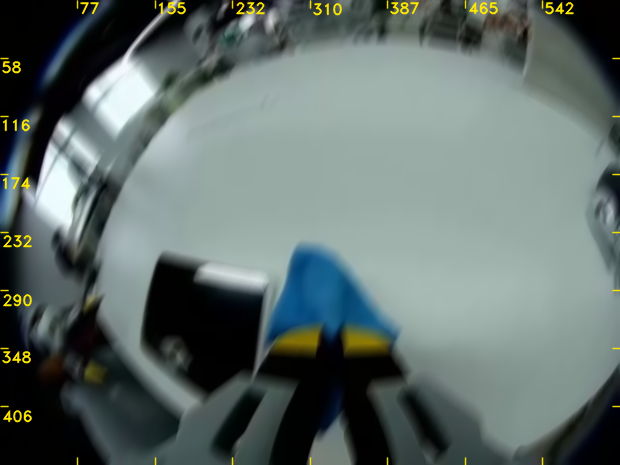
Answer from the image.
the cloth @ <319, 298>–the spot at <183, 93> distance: 442.9 cm
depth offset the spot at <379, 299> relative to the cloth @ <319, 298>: 4.9 cm
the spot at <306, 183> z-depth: 24.0 cm
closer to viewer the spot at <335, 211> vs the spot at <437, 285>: The spot at <437, 285>
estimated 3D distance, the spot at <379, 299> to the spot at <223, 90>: 87.2 cm
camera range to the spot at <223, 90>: 58.2 cm
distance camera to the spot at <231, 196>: 26.8 cm
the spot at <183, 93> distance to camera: 245.5 cm
